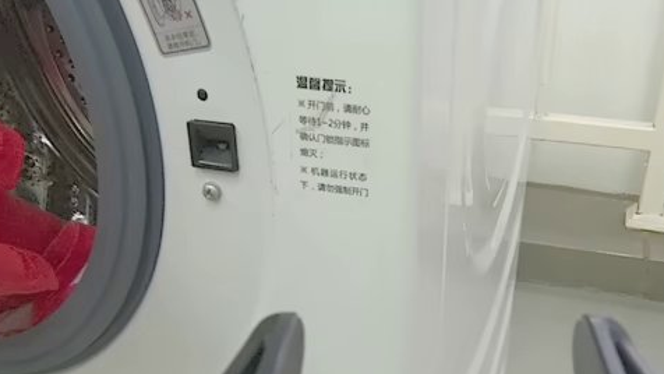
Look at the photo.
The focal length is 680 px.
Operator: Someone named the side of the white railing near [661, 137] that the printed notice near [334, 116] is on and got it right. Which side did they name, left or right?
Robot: left
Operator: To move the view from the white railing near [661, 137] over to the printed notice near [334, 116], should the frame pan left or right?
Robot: left
